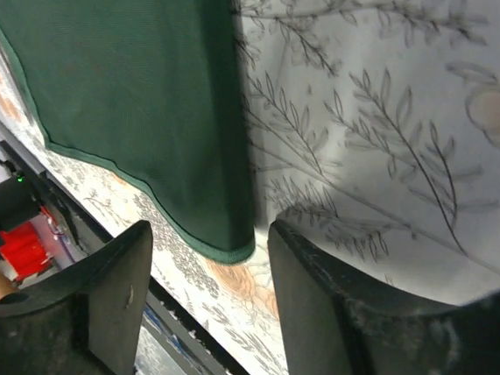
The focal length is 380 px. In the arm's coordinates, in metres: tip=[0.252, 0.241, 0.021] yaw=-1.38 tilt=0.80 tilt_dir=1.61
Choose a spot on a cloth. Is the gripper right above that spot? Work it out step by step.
Cloth: at (115, 32)
Spot straight below the gripper: (221, 217)
Error right in the picture ~ -0.073 m
Error up in the picture ~ 0.052 m
Picture right, in the arm's axes = (cos(yaw), sin(yaw)) = (cos(-1.38), sin(-1.38)) = (0.190, -0.982)
Picture up, in the arm's axes = (-sin(yaw), cos(yaw)) = (0.982, 0.190)
Move = error right * picture right + error up * picture up = -0.073 * (0.190, -0.982) + 0.052 * (0.982, 0.190) = (0.037, 0.082) m
New position = tip + move = (0.252, 0.241) + (0.037, 0.082) = (0.289, 0.323) m
Distance to move = sqrt(0.037**2 + 0.082**2) = 0.090 m
Lined up (within 0.02 m)? 0.090 >= 0.02, so no
